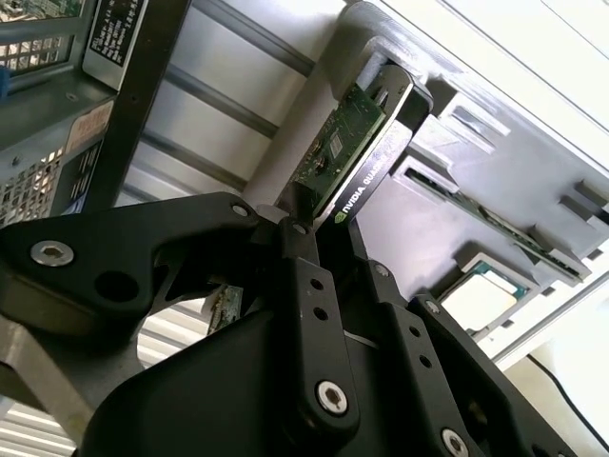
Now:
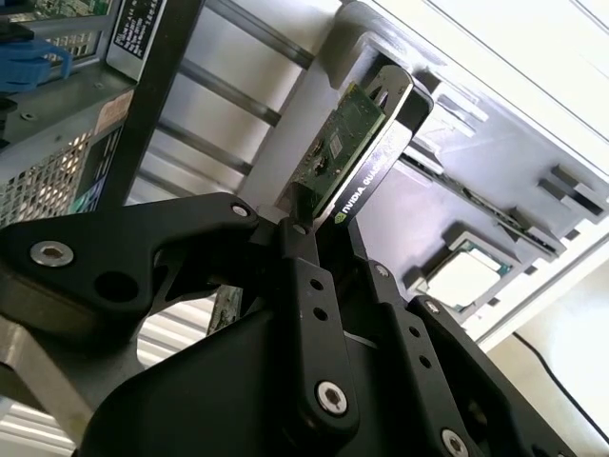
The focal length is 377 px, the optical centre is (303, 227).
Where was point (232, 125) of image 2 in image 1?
[225, 137]
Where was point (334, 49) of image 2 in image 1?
[337, 55]
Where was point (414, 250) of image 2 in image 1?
[423, 271]
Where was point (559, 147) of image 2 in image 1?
[584, 161]
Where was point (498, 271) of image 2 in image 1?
[514, 294]
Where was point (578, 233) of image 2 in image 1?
[600, 253]
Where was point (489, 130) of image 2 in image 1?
[508, 144]
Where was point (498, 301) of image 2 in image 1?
[512, 323]
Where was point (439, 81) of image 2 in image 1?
[454, 91]
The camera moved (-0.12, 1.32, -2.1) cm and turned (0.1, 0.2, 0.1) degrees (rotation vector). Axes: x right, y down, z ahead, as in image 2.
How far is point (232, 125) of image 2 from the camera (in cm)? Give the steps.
Same point in image 1: (225, 137)
Lens distortion: small
Corrected for the turn = (225, 137) rotated by (-0.1, -0.2, -0.1) degrees = (224, 138)
Disparity in y = 138 - 125 = 13 px
Pixels from centre = 138 - 227 = -89 px
Depth = (focal length · move down - pixels from centre · move ahead) / disparity = (377 · 1.32 - (-89) · (-2.1)) / 13 = (497.64 - 186.9) / 13 = 310.74 / 13 = 23.9 cm
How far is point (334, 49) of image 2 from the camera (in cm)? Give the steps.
Same point in image 1: (337, 55)
Lens distortion: small
Corrected for the turn = (337, 55) rotated by (-0.1, -0.2, -0.1) degrees = (335, 56)
Disparity in y = 56 - 49 = 7 px, too small to triangulate
Depth by eye ≈ 20.9 cm
